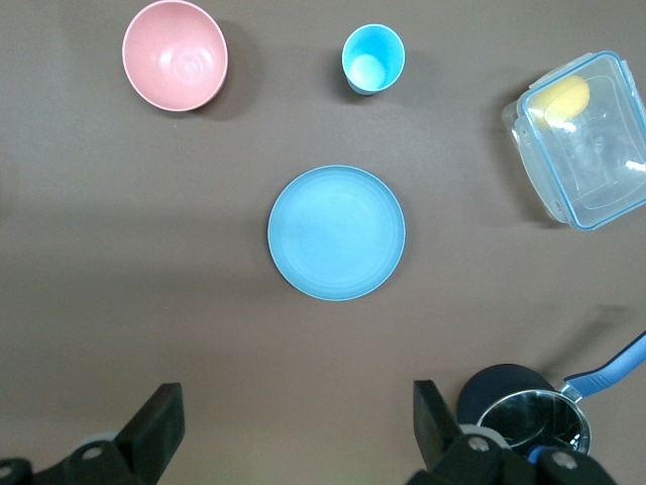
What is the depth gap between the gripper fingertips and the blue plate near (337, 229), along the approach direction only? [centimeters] 42.6cm
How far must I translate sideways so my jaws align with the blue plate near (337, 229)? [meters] right by 0.033m
